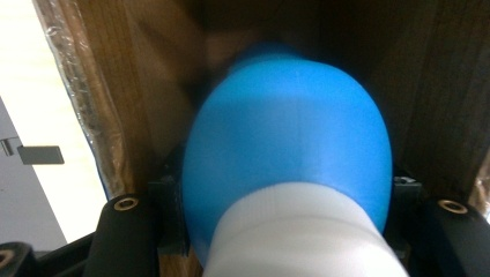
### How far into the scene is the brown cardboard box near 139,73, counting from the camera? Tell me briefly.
In camera coordinates, the brown cardboard box near 139,73 has a depth of 8.0 centimeters.

